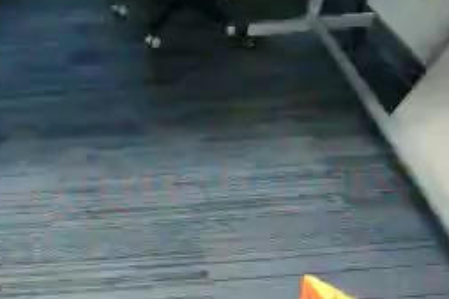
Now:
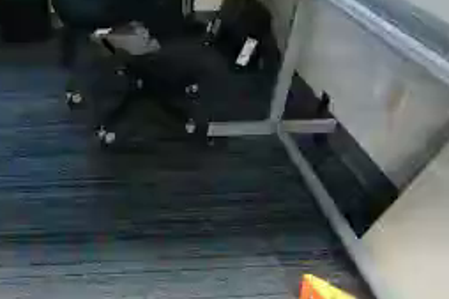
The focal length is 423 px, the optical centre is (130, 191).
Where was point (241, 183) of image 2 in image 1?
[280, 76]
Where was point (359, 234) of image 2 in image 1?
[391, 110]
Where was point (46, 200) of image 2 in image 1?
[104, 99]
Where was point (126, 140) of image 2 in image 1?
[171, 45]
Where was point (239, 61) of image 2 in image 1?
out of view
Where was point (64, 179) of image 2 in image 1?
[118, 81]
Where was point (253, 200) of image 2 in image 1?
[291, 90]
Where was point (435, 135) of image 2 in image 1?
out of view
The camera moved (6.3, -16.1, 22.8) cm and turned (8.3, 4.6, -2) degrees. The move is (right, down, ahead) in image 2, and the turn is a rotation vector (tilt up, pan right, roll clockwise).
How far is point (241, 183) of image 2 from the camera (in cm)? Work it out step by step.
Same point in image 1: (280, 76)
Lens distortion: small
With the camera's turn undone = (280, 76) rotated by (-8.3, -4.6, 2) degrees = (242, 146)
Disparity in y = 146 - 183 = -37 px
Pixels from centre = 146 - 191 = -45 px
Depth = (focal length * move down - pixels from centre * move ahead) / disparity = (423 * (-16.1) - (-45) * 22.8) / (-37) = (-6810.3 - (-1026)) / (-37) = -5784.3 / (-37) = 156.3 cm
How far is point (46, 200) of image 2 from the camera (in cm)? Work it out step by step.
Same point in image 1: (104, 99)
Lens distortion: small
With the camera's turn undone = (104, 99) rotated by (-8.3, -4.6, 2) degrees = (73, 160)
Disparity in y = 160 - 200 = -40 px
Pixels from centre = 160 - 191 = -31 px
Depth = (focal length * move down - pixels from centre * move ahead) / disparity = (423 * (-16.1) - (-31) * 22.8) / (-40) = (-6810.3 - (-706.8)) / (-40) = -6103.5 / (-40) = 152.6 cm
